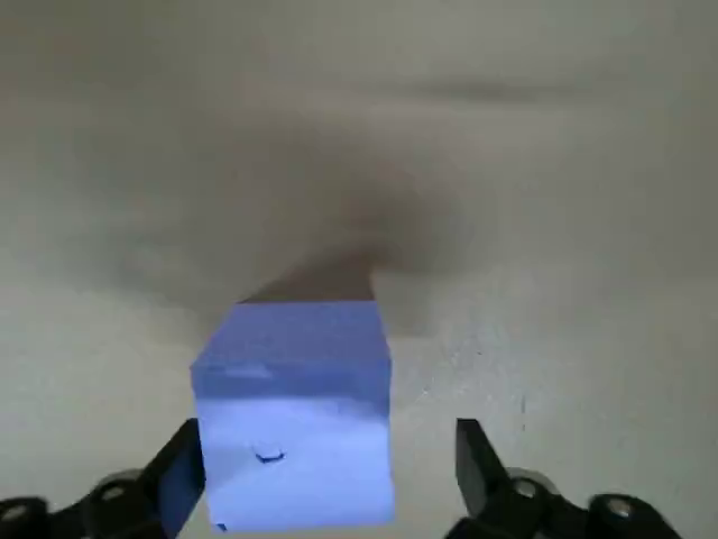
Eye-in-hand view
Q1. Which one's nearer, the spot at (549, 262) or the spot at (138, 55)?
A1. spot at (138, 55)

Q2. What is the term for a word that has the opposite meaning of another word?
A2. A word that has the opposite meaning of another word is called an antonym.

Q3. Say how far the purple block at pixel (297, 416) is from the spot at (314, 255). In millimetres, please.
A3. 73

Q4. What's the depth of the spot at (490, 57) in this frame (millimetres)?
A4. 163

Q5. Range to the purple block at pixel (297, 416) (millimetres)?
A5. 124

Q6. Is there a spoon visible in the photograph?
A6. No

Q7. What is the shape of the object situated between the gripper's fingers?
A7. A cube

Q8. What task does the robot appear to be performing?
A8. Grasping or releasing a block

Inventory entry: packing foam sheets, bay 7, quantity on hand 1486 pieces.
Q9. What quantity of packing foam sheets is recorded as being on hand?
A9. 1486 pieces

